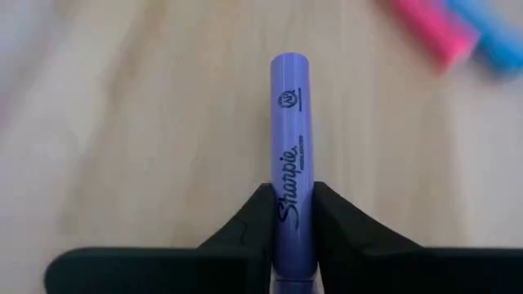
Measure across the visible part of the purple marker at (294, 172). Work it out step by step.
Physical size ≈ 1.5 cm
Opposite edges: (272, 173), (312, 172)
Size in pixels = √((312 − 272)² + (173 − 172)²) = 40 px
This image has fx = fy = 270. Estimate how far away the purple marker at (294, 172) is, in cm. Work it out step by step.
Depth = focal length × physical size / size in pixels = 270 × 1.5 / 40 = 10.1 cm
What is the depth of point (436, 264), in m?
0.04
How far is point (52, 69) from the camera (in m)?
0.14
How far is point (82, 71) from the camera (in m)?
0.14
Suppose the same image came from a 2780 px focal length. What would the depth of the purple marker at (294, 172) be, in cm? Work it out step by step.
Depth = focal length × physical size / size in pixels = 2780 × 1.5 / 40 = 104.2 cm
